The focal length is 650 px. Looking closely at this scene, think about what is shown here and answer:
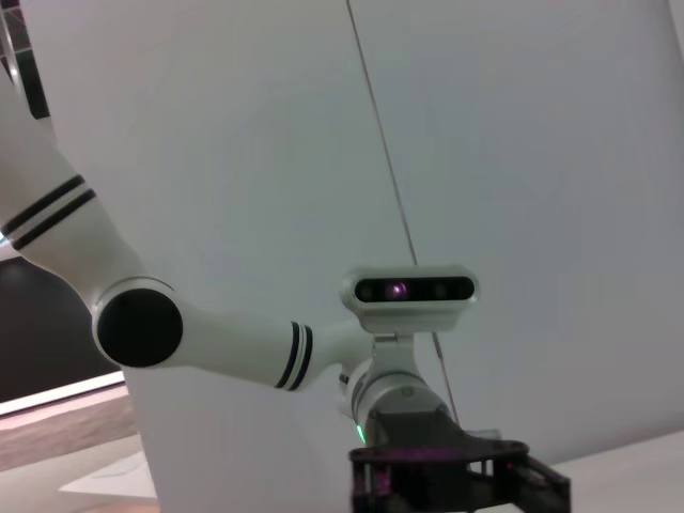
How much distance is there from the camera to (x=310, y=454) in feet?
2.911

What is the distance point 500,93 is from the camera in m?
0.891

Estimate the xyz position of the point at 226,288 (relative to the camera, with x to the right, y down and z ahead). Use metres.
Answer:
(-0.168, 0.041, 0.880)

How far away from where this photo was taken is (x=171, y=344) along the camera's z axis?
1.636ft

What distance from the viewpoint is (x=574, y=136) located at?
2.933 ft

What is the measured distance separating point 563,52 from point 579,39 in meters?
0.028

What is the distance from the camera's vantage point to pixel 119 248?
0.504 metres

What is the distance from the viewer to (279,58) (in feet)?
2.890

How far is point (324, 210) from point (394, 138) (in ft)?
0.452

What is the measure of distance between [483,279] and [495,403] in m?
0.171

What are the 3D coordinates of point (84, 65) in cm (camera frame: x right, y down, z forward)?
(-35.1, -25.5, 86.7)

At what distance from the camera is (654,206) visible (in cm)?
89.7

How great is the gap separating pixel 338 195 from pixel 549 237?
0.298 m

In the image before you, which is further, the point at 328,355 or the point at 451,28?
the point at 451,28

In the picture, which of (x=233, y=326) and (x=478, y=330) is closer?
(x=233, y=326)

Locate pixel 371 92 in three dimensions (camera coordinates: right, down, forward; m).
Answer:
(0.030, -0.226, 0.884)

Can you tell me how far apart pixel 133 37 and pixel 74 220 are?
48.3 cm

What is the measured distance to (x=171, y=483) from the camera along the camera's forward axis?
88.8 cm

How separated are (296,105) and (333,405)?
1.356 ft

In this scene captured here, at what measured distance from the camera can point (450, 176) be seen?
890 millimetres

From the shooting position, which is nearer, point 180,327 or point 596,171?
point 180,327
